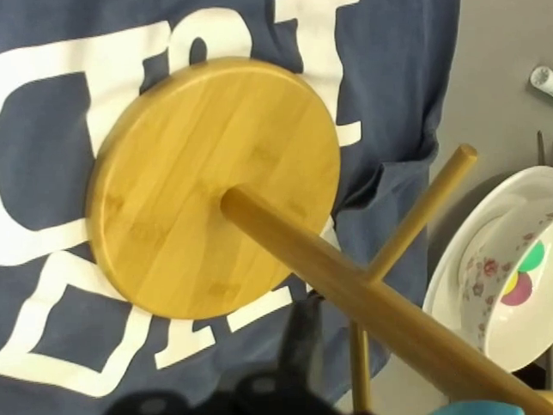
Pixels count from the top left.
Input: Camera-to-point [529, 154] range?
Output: The camera is separated from point [529, 154] by 58.7 centimeters.
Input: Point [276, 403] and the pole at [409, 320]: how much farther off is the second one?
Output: The front-to-back separation from point [276, 403] back to the pole at [409, 320] is 16.7 centimeters.
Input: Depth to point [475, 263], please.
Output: From the look of it, point [475, 263] is 54.1 centimeters from the camera.
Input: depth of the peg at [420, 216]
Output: The scene depth at the peg at [420, 216] is 27.0 centimeters.
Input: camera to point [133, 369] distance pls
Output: In camera coordinates, point [133, 369] has a depth of 40.8 centimeters.
